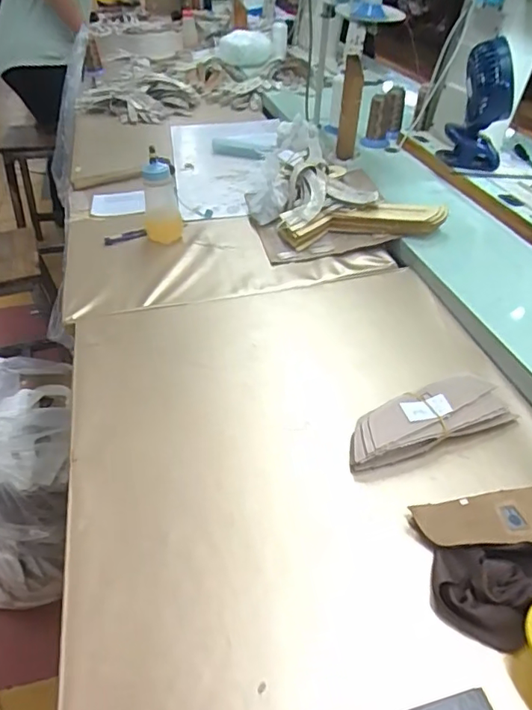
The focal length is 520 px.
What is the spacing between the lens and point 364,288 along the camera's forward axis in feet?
2.624

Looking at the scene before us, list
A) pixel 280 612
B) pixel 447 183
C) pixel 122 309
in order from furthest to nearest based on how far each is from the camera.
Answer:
pixel 447 183
pixel 122 309
pixel 280 612

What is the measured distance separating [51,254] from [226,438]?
5.891 feet

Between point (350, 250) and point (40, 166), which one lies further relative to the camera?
point (40, 166)

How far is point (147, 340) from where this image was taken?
0.712 metres

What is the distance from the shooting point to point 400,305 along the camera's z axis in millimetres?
755

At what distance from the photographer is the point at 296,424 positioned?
1.955 ft

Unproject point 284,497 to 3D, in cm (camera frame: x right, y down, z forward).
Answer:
(1.8, 14.2, 52.4)

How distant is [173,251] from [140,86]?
0.788 meters

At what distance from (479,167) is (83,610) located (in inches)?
41.25

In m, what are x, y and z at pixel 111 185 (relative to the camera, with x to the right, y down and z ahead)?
(-0.318, -0.349, 1.082)

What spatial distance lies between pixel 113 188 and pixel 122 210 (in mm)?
84

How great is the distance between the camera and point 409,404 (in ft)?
1.881

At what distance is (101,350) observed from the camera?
2.291 feet

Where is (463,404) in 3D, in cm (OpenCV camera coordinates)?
(21.8, 5.5, 57.9)

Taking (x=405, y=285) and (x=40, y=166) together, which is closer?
(x=405, y=285)

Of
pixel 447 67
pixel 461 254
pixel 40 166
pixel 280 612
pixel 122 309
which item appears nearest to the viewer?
pixel 280 612

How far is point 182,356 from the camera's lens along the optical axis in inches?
26.76

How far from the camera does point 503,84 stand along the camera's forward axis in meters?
0.921

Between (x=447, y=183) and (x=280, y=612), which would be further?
(x=447, y=183)

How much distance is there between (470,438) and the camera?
1.863ft

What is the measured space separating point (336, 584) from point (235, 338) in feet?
1.144

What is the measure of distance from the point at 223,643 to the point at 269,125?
121.9cm
